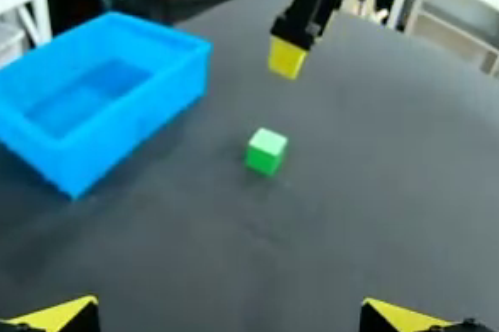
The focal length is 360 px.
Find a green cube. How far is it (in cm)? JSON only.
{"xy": [269, 146], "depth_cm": 34.8}
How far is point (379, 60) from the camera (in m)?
0.60
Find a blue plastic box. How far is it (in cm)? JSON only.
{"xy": [75, 104], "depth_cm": 40.1}
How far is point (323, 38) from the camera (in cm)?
62.8
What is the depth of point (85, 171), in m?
0.31
